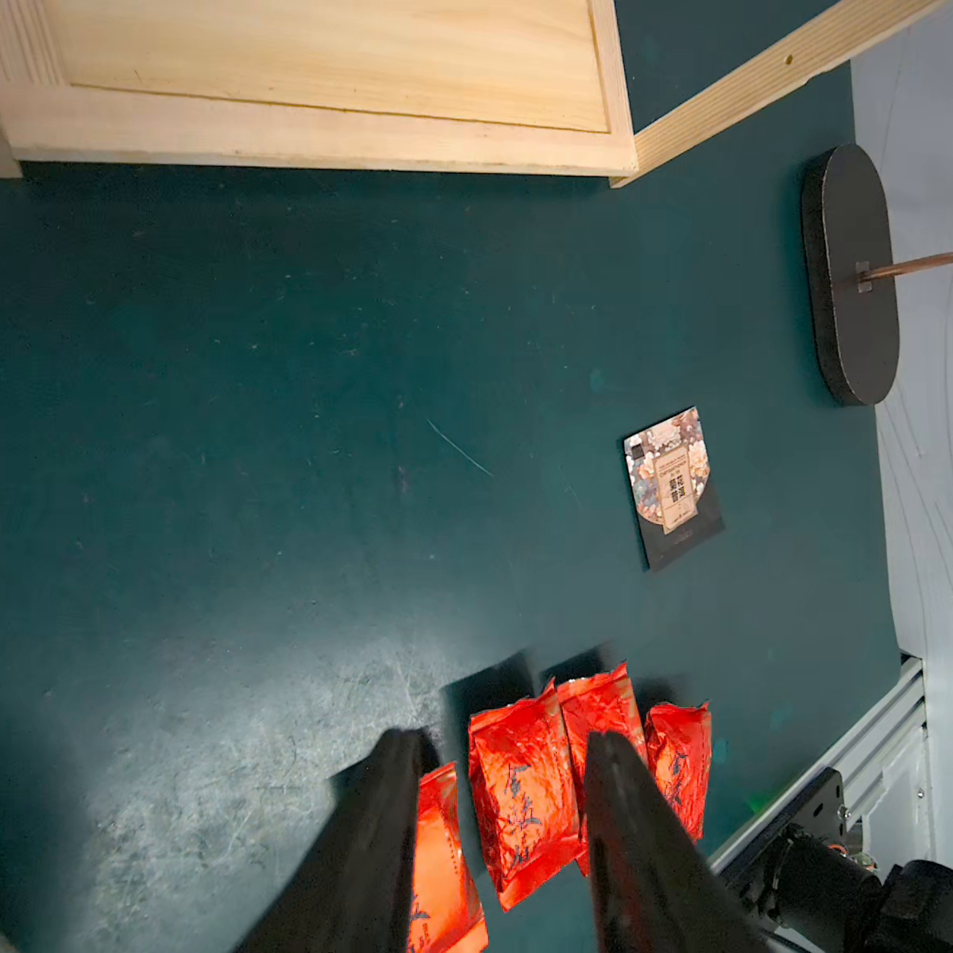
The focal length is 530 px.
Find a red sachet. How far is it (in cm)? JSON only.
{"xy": [522, 762], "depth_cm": 26.7}
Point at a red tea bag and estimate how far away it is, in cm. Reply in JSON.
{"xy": [596, 700], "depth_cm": 31.1}
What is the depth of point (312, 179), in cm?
23.7
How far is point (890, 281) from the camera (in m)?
0.500
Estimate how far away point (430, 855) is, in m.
0.246
